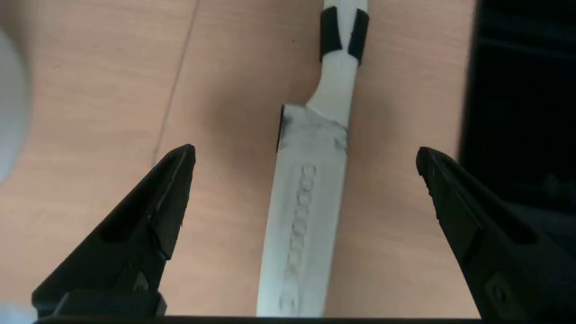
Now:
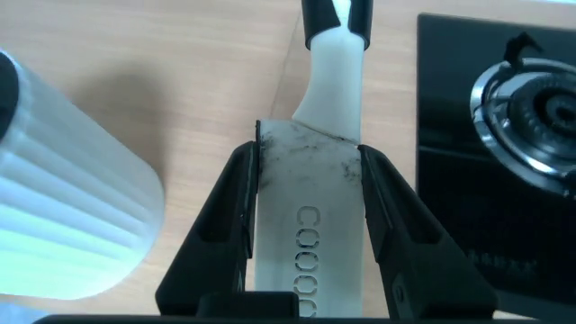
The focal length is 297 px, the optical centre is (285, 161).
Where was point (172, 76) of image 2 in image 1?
out of view
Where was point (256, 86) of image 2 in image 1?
out of view
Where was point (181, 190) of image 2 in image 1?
[53, 65]
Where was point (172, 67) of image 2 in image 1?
out of view
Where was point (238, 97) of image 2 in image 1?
out of view
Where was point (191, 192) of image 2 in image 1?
[70, 68]
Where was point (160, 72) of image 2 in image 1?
out of view
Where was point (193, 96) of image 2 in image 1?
out of view
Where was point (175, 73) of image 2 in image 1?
out of view
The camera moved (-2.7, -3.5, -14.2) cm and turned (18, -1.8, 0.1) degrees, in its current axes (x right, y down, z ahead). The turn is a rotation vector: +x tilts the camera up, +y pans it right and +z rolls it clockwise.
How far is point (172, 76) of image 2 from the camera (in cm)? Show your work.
Same point in image 1: out of view, so can't triangulate
Estimated depth ~ 41.1 cm
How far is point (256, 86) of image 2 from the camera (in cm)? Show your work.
Same point in image 1: out of view, so can't triangulate
Estimated depth ~ 39.5 cm
